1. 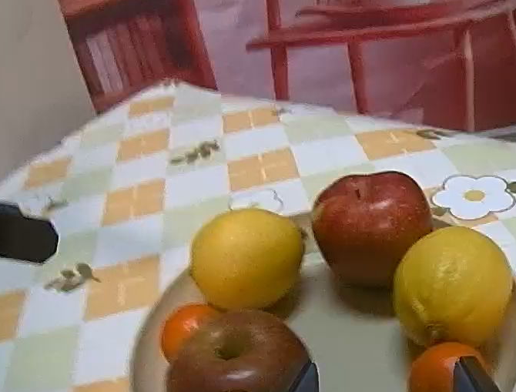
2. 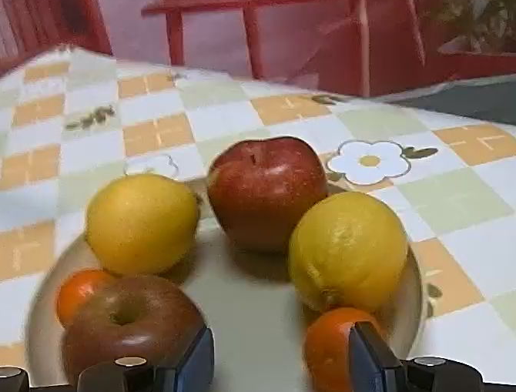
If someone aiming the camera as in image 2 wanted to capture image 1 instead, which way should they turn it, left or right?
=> left
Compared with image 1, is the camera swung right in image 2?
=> yes
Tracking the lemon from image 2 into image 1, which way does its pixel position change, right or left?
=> right
